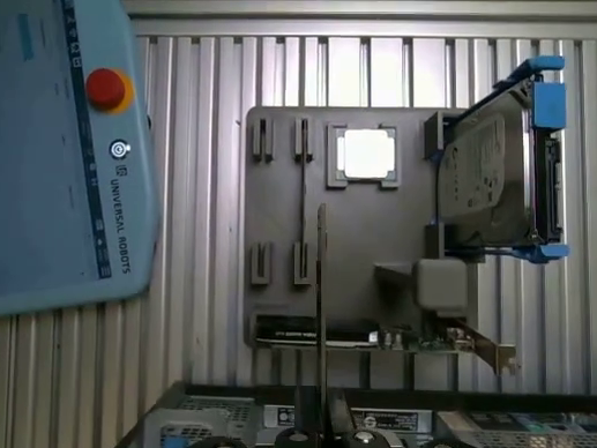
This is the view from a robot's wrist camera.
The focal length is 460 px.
(1) distance camera the spot at (x=153, y=417)
Report lengths in mm. Digits only.
Solution: 268
(2) distance camera the spot at (x=120, y=178)
Report lengths in mm. Digits only.
Solution: 375
(3) distance camera the spot at (x=6, y=52)
Report lengths in mm. Digits only.
Solution: 381
(4) distance camera the spot at (x=244, y=270)
Report lengths in mm. Digits only.
Solution: 405
(5) distance camera the spot at (x=201, y=267)
Report lengths in mm. Digits only.
Solution: 409
(6) distance camera the spot at (x=411, y=236)
Report lengths in mm. Digits only.
Solution: 408
(7) What's the depth of the spot at (x=240, y=81) in this frame (mm)? Digits only.
Solution: 425
